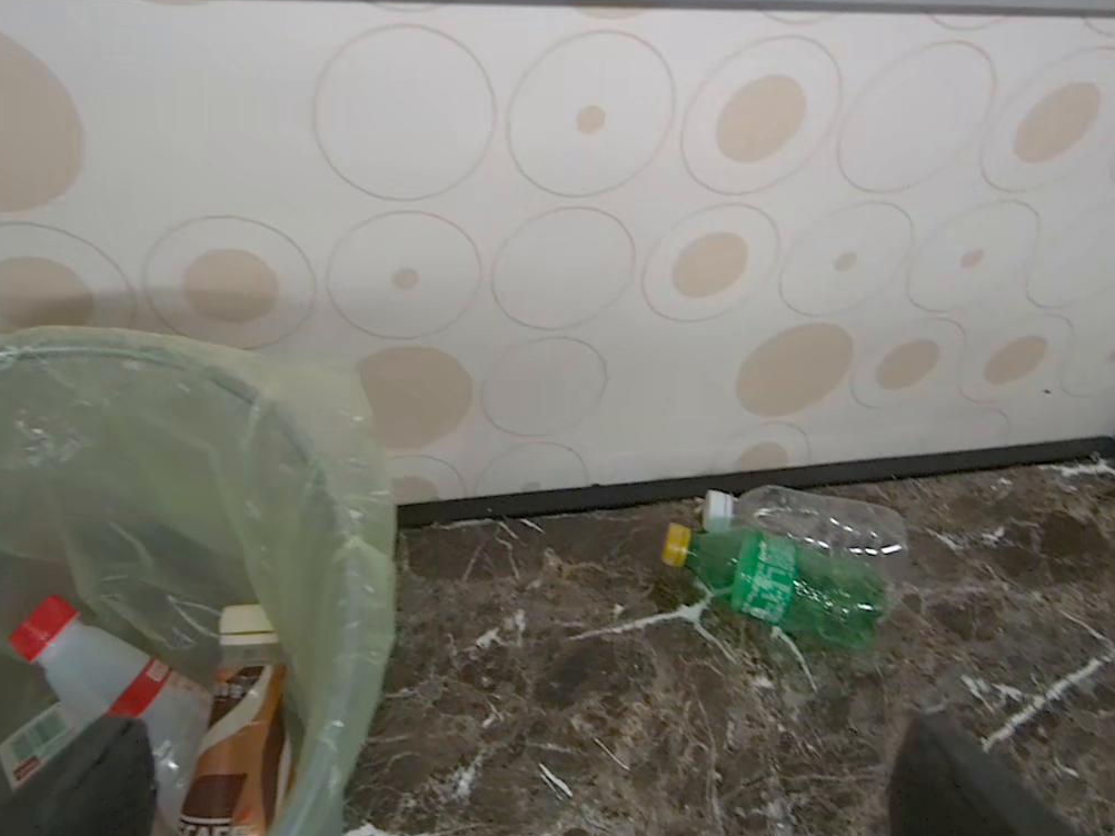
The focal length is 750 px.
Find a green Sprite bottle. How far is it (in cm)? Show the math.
Location: (813, 593)
Opposite edges: (663, 548), (883, 617)
Span in pixels = √((883 − 663)² + (617 − 548)²) = 231 px
Actual span ≈ 16.3 cm
Distance = focal length × actual span / span in pixels = 750 × 16.3 / 231 = 52.9 cm
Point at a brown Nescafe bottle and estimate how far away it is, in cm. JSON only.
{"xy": [242, 773], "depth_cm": 36.4}
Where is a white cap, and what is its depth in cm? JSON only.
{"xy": [242, 625], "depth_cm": 39.5}
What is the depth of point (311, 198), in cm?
45.3
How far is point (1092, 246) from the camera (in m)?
0.60
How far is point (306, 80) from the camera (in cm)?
40.4
